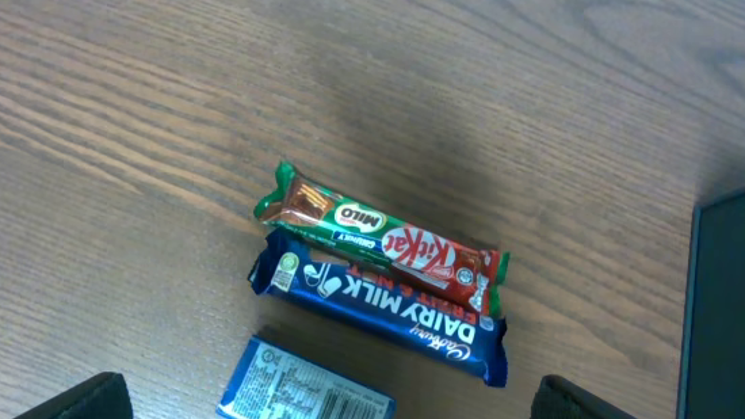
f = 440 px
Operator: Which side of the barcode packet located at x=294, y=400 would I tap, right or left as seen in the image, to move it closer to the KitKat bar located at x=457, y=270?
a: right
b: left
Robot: b
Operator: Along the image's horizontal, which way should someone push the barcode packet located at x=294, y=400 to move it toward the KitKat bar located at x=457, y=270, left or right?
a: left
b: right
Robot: b
